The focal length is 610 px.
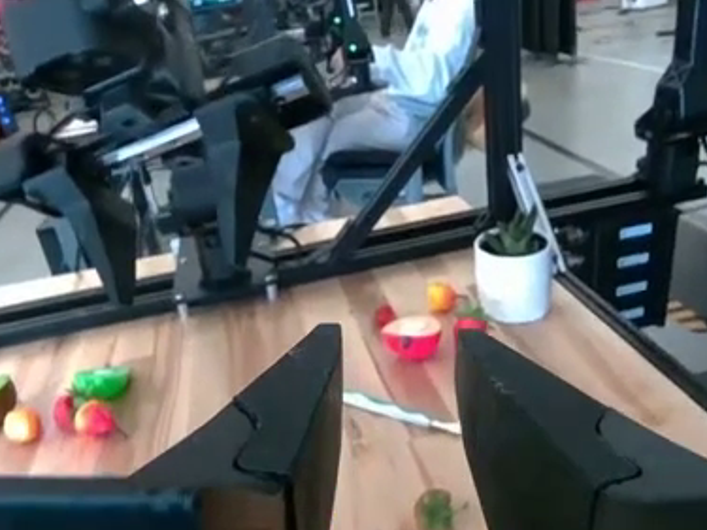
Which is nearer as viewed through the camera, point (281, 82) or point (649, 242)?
point (281, 82)

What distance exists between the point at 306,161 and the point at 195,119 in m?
1.825

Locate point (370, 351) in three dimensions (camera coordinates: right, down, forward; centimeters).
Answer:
(1.7, 8.6, 60.7)

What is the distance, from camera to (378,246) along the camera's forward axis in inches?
31.23

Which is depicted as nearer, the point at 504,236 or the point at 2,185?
the point at 2,185

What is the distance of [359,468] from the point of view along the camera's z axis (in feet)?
1.534

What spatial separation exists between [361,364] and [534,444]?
522 millimetres

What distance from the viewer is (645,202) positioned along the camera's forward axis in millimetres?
793

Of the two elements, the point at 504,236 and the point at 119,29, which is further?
the point at 504,236

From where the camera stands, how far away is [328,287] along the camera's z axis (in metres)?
0.739

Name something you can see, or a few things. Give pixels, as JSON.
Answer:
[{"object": "person", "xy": [440, 42]}]

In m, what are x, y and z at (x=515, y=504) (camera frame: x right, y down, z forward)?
(0.021, 0.031, 0.079)

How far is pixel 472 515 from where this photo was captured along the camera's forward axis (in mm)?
415

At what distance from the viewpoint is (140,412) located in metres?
0.567

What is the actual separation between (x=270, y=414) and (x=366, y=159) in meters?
2.161

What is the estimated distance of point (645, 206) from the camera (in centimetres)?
79.5

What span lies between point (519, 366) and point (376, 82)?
1900mm

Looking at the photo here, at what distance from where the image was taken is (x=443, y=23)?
6.393 feet
